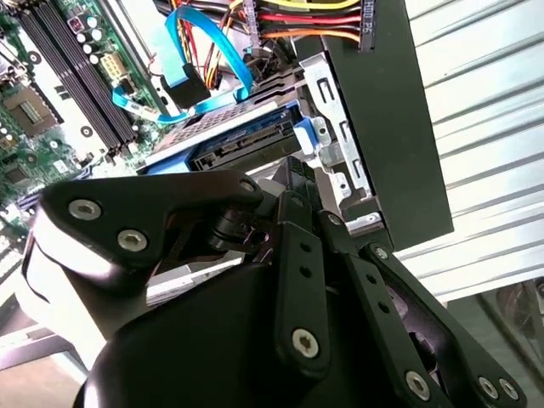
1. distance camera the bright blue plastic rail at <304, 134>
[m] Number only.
0.178
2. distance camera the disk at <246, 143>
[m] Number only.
0.192
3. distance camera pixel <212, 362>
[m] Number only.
0.061
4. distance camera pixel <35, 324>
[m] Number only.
0.258
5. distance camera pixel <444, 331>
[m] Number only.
0.094
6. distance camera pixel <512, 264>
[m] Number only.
0.418
